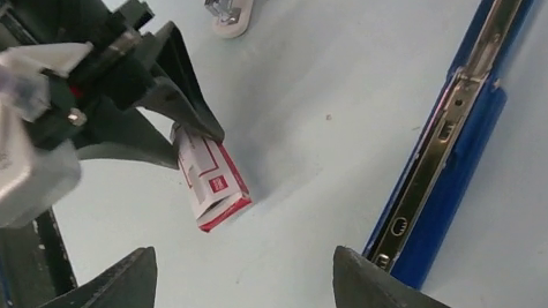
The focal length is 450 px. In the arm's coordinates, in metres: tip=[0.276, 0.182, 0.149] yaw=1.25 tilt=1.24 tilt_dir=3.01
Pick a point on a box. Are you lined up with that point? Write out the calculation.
Box: at (217, 190)
Going straight down, the gripper lands at: (358, 294)
Error right in the picture ≈ -0.074 m
Error up in the picture ≈ 0.065 m
Picture right, in the arm's axes = (cos(yaw), sin(yaw)) = (cos(1.25), sin(1.25)) = (0.315, 0.949)
Picture up, in the arm's axes = (-sin(yaw), cos(yaw)) = (-0.949, 0.315)
Move = error right × picture right + error up × picture up = -0.074 × (0.315, 0.949) + 0.065 × (-0.949, 0.315) = (-0.085, -0.050) m
Target = tip + move = (0.276, 0.182) + (-0.085, -0.050) = (0.191, 0.132) m
Length of the move = √((-0.085)² + (-0.050)²) = 0.099 m
Lined up (within 0.02 m)? 0.099 ≥ 0.02, so no
